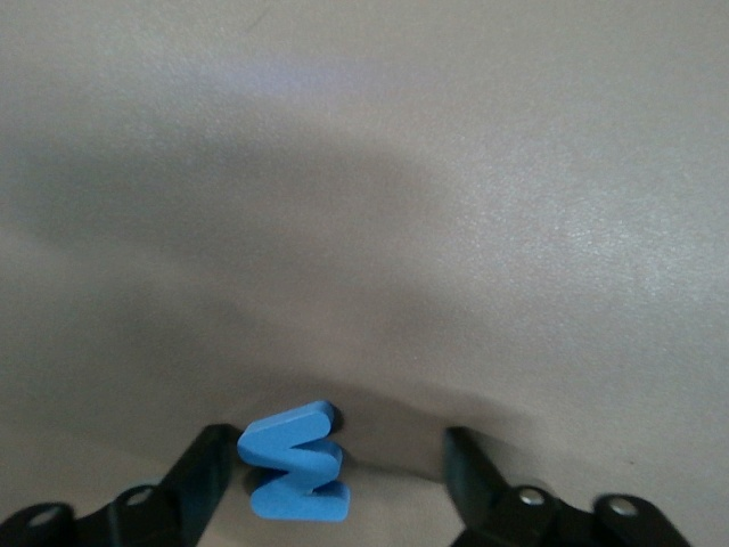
Prompt: Distance between the surface at (x=328, y=501) and the surface at (x=112, y=480) please
A rough figure will do.
Response: 8 cm

Prompt: how far away is the surface at (x=346, y=84) from the camera in this shot
A rough figure will do.
Response: 13 cm

Prompt: In this picture, how far from the camera is the surface at (x=136, y=244)? A rough figure will do.
Response: 14 cm

